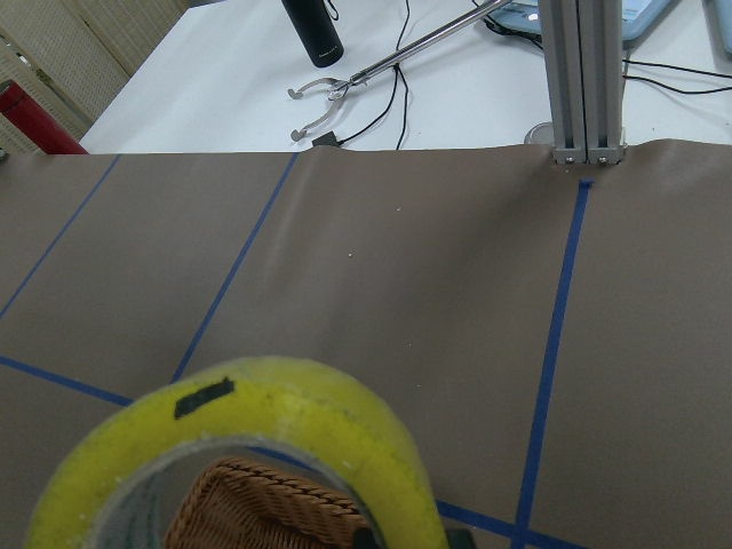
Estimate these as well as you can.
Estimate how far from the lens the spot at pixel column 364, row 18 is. Approx. 1.104 meters.
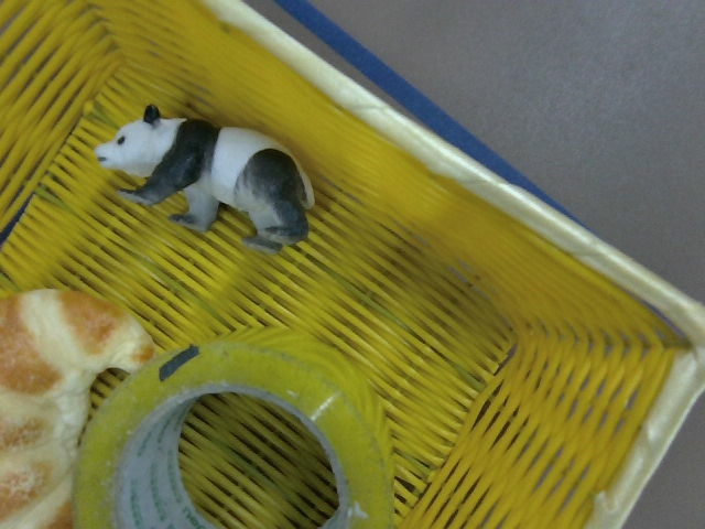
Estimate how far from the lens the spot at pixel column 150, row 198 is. Approx. 0.191 meters.
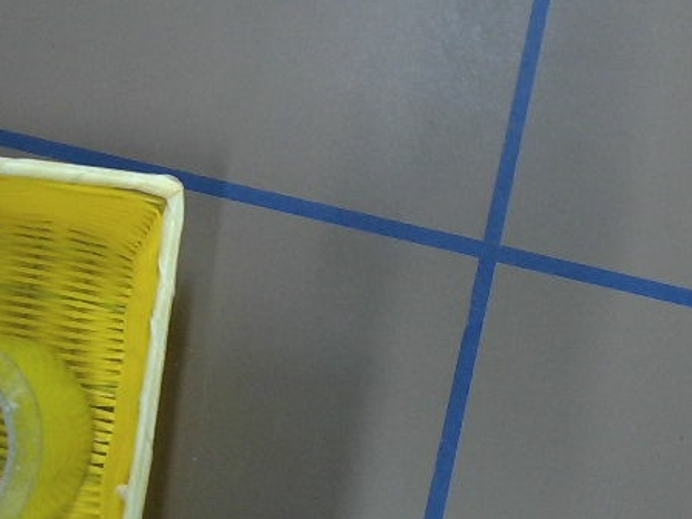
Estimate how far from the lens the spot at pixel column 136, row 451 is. Approx. 0.339 meters.
